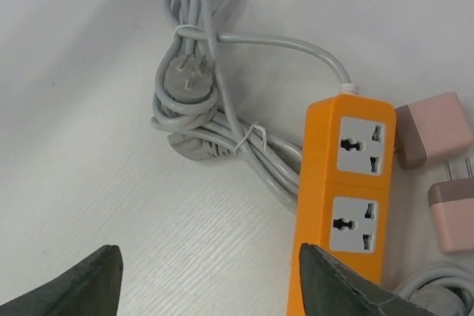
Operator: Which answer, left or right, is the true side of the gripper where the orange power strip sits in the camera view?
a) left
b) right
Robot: b)
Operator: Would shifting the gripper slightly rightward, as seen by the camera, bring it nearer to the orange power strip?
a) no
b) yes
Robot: b)
